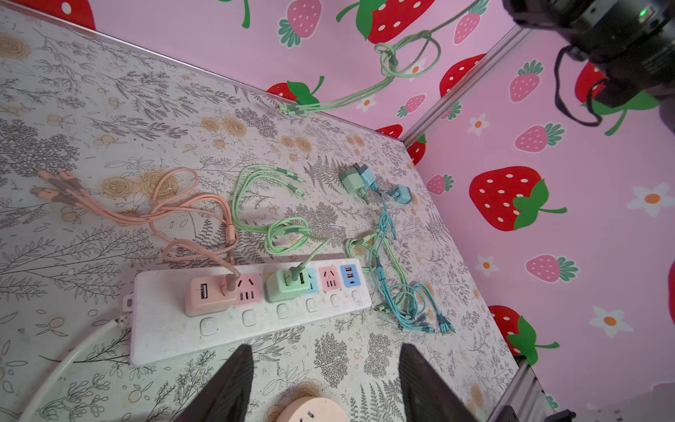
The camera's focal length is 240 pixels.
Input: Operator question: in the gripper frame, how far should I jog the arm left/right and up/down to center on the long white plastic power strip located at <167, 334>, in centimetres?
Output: To line the gripper up with the long white plastic power strip located at <167, 334> in its own frame, it should move 14.7 centimetres left and 9.9 centimetres down.
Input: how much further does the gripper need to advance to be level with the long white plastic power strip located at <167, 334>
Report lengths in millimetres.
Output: Approximately 93 millimetres.
